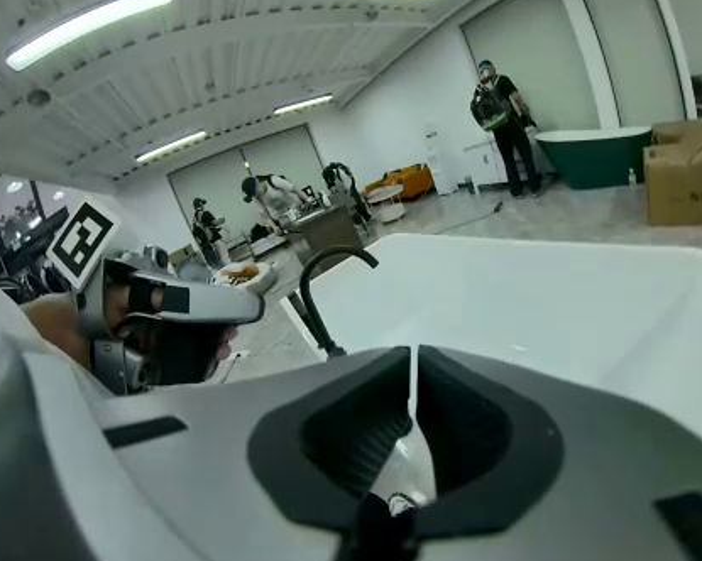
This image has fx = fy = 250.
Operator: How much extra depth does the point at (633, 76) have over the point at (623, 337)? Round it. Say it as you would aloud.
Robot: forty-nine centimetres
Operator: Give me the difference in range between the point at (533, 85) and the point at (569, 228), the first being farther. Round it. Say it as you would aloud.
Robot: forty-eight centimetres
Operator: If I'm looking through this camera, how far away is the point at (296, 0)? Round it. Say it as you would aloud.
Robot: one hundred sixty-six centimetres
Operator: How far away does the point at (369, 176) sit from the point where this was shot? Round it. Say it as you would aloud.
Robot: five hundred seventy-three centimetres
Operator: Could you check if the point at (555, 147) is closer to the camera than 400 centimetres? Reply YES or NO.
Robot: YES
